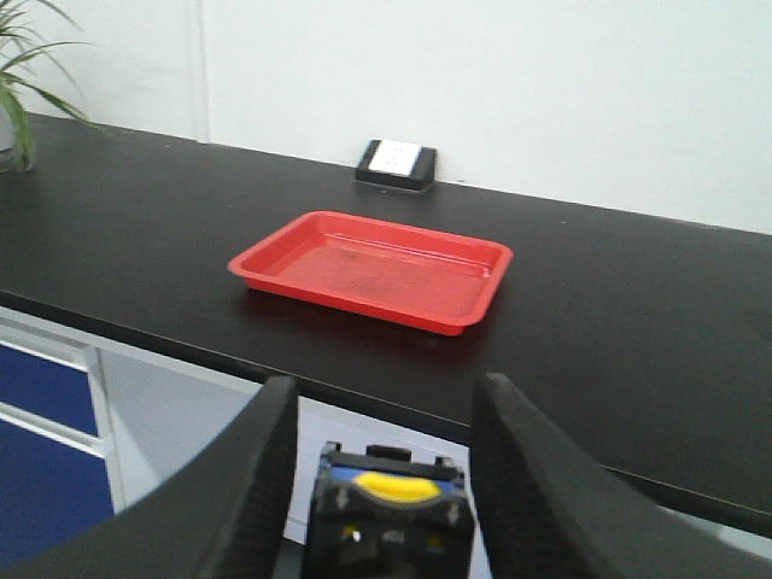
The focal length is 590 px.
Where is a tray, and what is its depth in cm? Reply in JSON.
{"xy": [375, 269], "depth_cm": 84.6}
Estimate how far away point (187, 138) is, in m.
1.465
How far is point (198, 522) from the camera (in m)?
0.069
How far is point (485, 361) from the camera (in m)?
0.654
